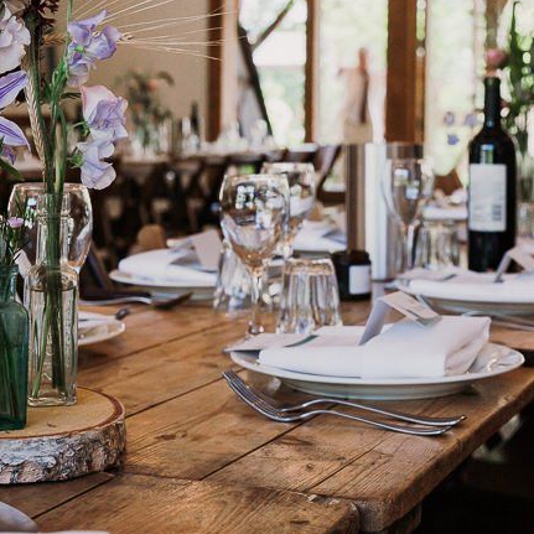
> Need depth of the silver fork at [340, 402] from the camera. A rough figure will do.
About 1.7 m.
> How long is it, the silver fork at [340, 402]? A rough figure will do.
About 0.2 m.
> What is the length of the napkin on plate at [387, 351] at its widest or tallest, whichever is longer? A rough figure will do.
About 0.2 m.
